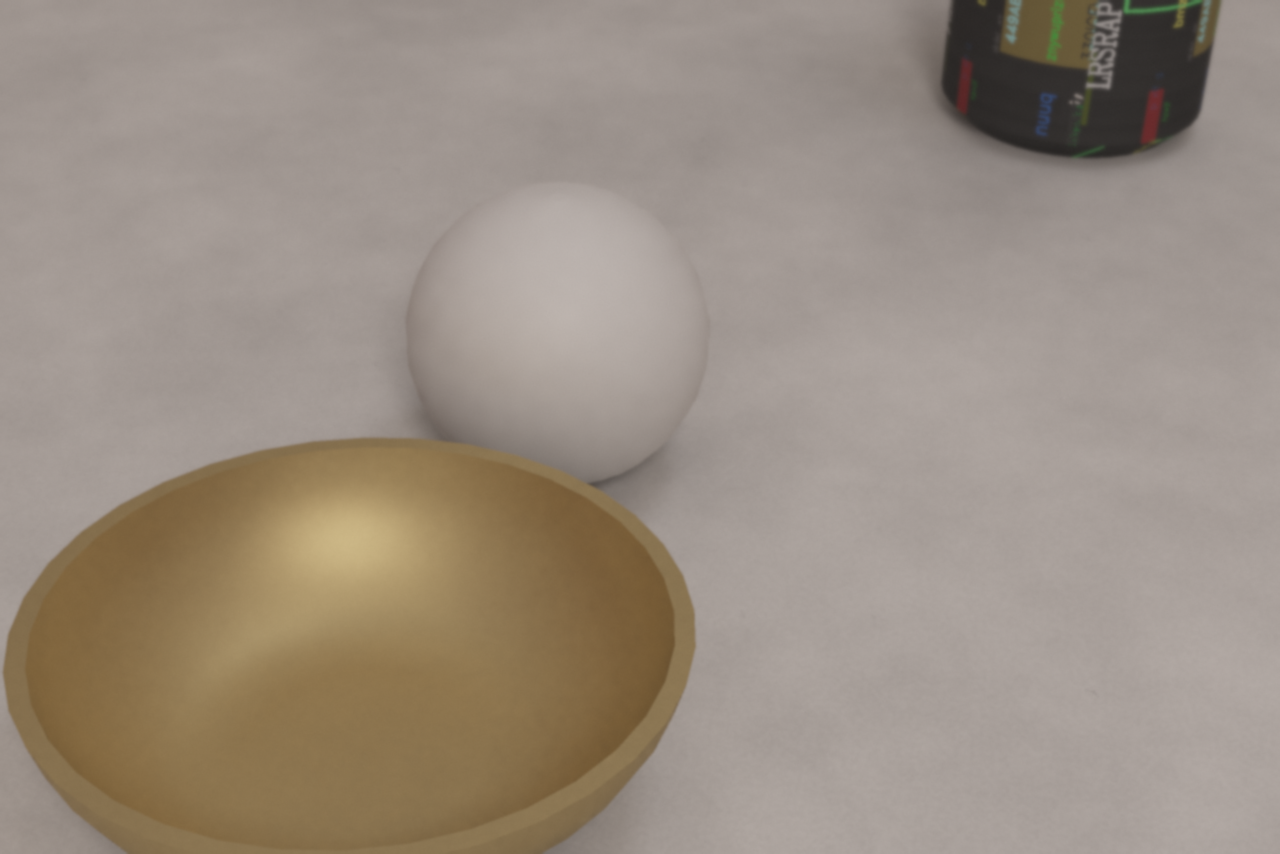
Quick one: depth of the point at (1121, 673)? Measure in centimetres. 33
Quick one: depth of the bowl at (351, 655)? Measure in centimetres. 32
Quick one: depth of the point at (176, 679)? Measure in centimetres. 31
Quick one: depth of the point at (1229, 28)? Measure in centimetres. 57
